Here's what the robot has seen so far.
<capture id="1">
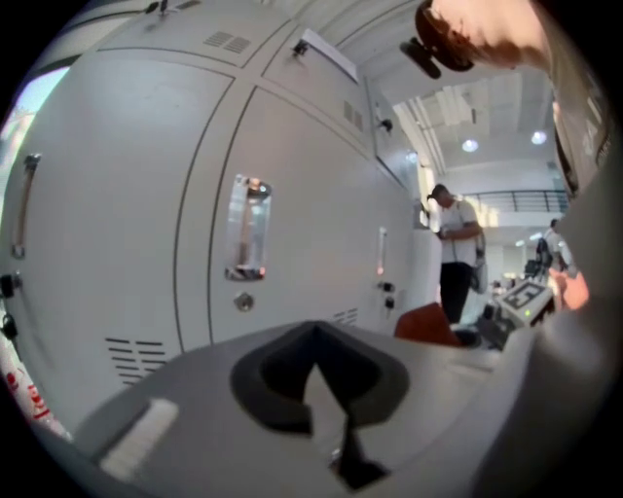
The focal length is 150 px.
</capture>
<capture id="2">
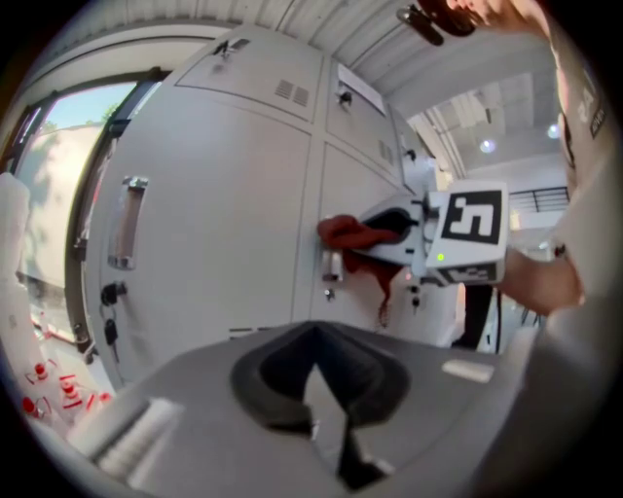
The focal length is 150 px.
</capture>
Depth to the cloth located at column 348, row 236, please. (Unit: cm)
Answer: 17.8 centimetres.
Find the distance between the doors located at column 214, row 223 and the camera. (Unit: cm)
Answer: 15.5 centimetres.
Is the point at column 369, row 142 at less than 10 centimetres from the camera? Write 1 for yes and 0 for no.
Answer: 0
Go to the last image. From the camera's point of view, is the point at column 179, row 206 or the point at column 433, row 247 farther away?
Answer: The point at column 179, row 206.
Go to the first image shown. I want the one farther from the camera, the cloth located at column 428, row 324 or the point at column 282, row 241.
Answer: The point at column 282, row 241.
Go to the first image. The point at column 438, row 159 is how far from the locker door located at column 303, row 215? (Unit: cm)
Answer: 696.7 centimetres.
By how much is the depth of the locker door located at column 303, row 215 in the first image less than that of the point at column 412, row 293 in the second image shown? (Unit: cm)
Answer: 21.6 centimetres.
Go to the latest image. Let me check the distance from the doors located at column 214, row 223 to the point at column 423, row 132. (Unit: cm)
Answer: 565.4 centimetres.
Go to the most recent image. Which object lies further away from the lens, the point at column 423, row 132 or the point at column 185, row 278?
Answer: The point at column 423, row 132.
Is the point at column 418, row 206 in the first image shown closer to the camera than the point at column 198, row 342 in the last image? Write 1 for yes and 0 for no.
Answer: 0
